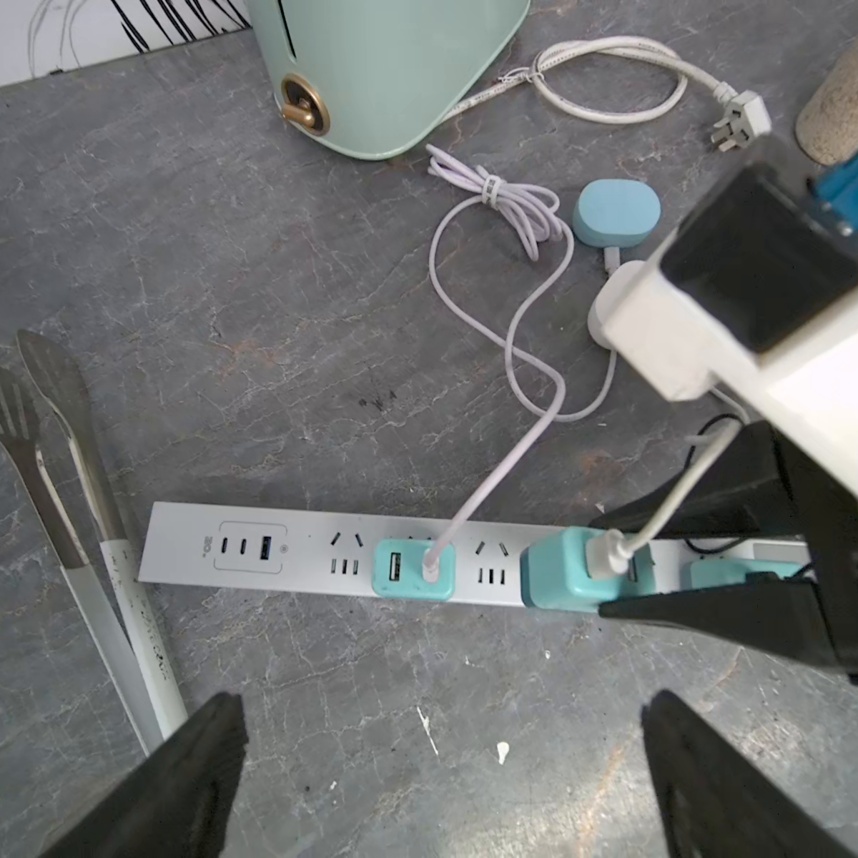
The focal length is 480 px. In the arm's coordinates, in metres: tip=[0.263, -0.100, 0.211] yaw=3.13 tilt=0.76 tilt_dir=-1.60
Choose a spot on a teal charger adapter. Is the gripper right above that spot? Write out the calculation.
Teal charger adapter: at (398, 555)
Where the gripper would land: (435, 626)
Gap right in the image ≈ -0.018 m
Gap up in the image ≈ 0.035 m
Image right, in the arm's axes = (cos(yaw), sin(yaw)) = (cos(3.13), sin(3.13)) = (-1.000, 0.012)
Image up, in the arm's axes = (-sin(yaw), cos(yaw)) = (-0.012, -1.000)
Move = gap right × image right + gap up × image up = -0.018 × (-1.000, 0.012) + 0.035 × (-0.012, -1.000) = (0.018, -0.035) m
Goal = tip + move = (0.263, -0.100) + (0.018, -0.035) = (0.281, -0.135) m
Distance to move = √(0.018² + (-0.035)²) = 0.039 m
Lined up (within 0.02 m)? 0.039 ≥ 0.02, so no
